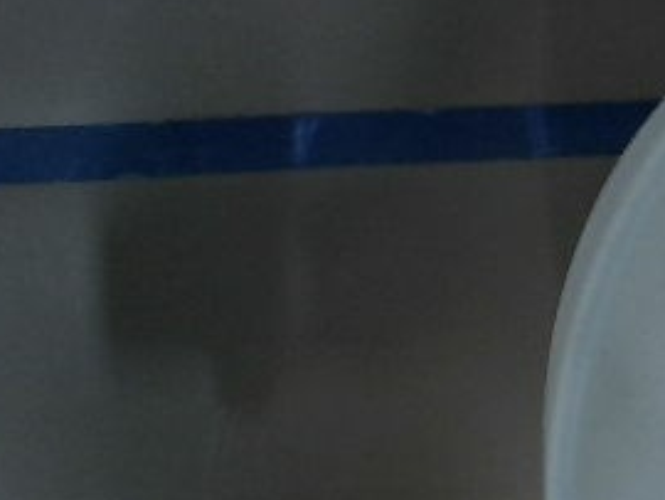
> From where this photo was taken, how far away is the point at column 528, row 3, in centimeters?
19.7
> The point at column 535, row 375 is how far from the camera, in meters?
0.210
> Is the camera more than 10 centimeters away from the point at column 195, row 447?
Yes.
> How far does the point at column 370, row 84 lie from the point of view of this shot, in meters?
0.199
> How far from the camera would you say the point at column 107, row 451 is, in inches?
8.3
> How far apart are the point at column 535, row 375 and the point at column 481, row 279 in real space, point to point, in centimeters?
2.1
